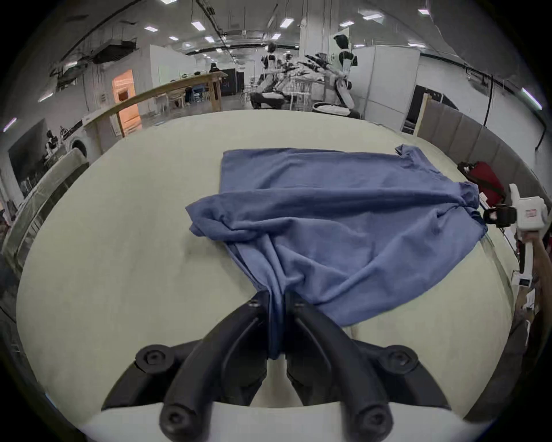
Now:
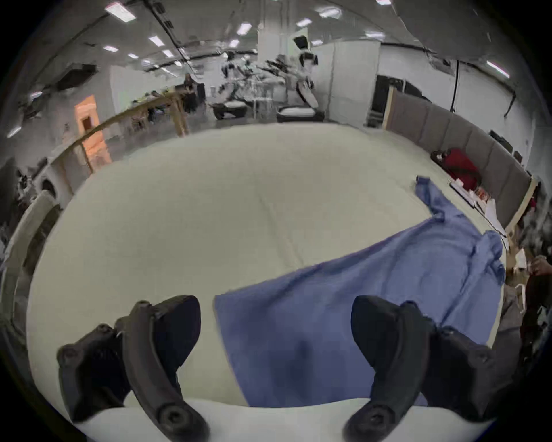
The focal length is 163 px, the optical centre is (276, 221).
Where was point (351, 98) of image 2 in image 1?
[388, 104]
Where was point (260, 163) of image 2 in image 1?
[282, 133]
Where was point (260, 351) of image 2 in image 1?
[230, 249]
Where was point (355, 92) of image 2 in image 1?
[392, 99]
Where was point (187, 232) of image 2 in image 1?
[204, 166]
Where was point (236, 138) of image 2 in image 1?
[266, 116]
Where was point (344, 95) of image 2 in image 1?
[381, 100]
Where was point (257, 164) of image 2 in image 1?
[279, 133]
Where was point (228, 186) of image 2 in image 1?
[249, 143]
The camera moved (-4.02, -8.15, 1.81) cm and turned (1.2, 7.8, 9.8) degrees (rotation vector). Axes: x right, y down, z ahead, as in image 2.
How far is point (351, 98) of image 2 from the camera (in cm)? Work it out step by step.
In image 1: (388, 104)
Lens distortion: too large to triangulate
Depth by eye ≈ 211.2 cm
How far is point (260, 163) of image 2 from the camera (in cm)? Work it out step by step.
In image 1: (282, 133)
Lens distortion: too large to triangulate
Depth by eye ≈ 37.9 cm
